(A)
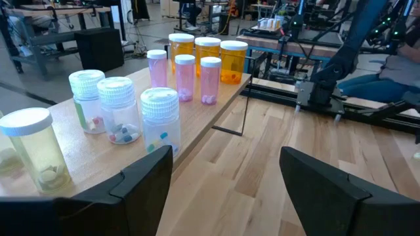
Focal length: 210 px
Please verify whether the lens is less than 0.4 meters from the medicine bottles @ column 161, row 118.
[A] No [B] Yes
[B] Yes
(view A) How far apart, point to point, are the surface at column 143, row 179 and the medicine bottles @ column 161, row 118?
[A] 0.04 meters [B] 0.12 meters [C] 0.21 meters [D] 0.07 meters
[B] 0.12 meters
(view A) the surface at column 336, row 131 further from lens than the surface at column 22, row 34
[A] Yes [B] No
[B] No
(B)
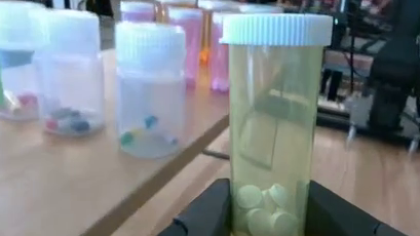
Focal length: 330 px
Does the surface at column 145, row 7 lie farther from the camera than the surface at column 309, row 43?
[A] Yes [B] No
[A] Yes
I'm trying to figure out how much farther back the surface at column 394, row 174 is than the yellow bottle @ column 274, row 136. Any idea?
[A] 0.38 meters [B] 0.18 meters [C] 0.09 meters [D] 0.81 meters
[A] 0.38 meters
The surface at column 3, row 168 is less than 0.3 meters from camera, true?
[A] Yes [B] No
[A] Yes
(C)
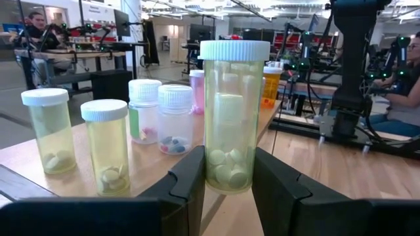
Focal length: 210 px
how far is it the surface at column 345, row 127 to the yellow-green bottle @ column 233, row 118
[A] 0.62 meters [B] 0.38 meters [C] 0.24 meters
[A] 0.62 meters
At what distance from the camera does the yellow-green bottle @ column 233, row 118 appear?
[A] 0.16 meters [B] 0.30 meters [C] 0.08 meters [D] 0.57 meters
[C] 0.08 meters
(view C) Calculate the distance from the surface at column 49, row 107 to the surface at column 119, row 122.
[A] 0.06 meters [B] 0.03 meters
[A] 0.06 meters
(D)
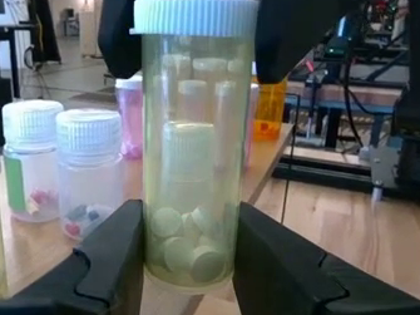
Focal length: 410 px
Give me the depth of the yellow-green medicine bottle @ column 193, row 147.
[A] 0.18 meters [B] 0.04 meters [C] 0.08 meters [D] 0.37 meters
[C] 0.08 meters
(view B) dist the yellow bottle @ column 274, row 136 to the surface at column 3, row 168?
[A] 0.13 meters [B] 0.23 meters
[A] 0.13 meters
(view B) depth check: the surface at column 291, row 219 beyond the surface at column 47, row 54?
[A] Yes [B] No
[B] No
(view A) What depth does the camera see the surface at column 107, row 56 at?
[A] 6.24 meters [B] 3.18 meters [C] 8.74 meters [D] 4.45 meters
[B] 3.18 meters
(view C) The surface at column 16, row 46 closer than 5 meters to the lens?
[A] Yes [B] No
[A] Yes
